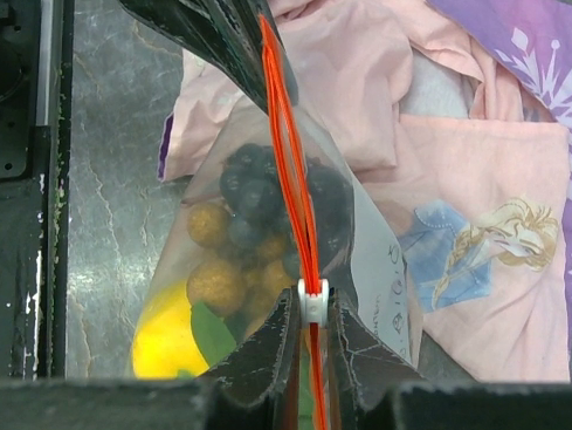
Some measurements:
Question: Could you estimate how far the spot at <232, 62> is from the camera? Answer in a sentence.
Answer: The spot at <232, 62> has a depth from the camera of 16.0 centimeters.

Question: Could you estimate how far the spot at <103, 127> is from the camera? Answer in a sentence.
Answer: The spot at <103, 127> has a depth from the camera of 42.9 centimeters.

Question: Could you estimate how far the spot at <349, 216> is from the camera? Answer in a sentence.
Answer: The spot at <349, 216> has a depth from the camera of 19.4 centimeters.

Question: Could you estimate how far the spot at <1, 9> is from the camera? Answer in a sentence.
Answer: The spot at <1, 9> has a depth from the camera of 45.4 centimeters.

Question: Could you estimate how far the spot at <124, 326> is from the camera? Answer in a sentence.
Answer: The spot at <124, 326> has a depth from the camera of 37.0 centimeters.

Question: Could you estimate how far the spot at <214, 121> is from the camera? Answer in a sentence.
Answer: The spot at <214, 121> has a depth from the camera of 35.0 centimeters.

